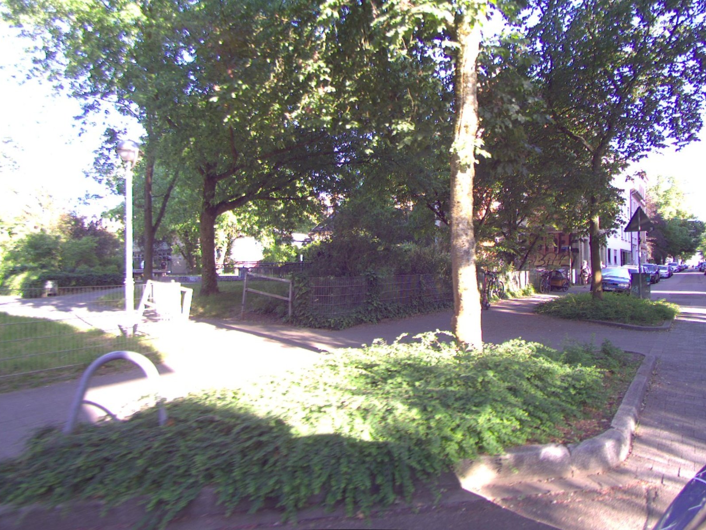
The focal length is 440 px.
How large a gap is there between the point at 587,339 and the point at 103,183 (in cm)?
1947

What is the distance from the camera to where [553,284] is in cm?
2333

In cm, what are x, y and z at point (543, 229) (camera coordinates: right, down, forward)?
(1182, -210, 2701)

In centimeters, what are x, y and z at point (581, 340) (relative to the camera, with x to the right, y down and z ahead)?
(422, 134, 807)

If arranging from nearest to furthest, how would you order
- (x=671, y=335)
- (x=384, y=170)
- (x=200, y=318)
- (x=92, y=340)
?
(x=92, y=340), (x=671, y=335), (x=200, y=318), (x=384, y=170)

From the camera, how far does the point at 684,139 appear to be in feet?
42.2

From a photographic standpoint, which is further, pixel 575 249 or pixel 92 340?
pixel 575 249

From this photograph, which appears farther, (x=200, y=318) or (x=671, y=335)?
(x=200, y=318)

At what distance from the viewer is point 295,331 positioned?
9556 mm

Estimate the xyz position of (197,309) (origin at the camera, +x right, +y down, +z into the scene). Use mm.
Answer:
(-4649, 1278, 13166)

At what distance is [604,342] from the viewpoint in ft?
25.5

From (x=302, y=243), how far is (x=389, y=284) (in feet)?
12.2

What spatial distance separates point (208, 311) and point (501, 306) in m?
9.55

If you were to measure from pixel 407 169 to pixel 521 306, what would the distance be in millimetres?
6016

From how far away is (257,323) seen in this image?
1089 cm

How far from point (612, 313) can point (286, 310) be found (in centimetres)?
803

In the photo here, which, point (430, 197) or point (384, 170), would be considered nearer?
point (384, 170)

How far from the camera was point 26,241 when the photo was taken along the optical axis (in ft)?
79.6

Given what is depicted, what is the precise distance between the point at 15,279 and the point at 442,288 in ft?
70.2

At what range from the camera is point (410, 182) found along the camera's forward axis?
13.8m

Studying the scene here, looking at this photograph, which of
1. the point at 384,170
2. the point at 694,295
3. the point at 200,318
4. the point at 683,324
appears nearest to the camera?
the point at 683,324

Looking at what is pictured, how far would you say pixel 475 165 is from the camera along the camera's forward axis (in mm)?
5241

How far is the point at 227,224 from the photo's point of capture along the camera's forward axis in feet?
130
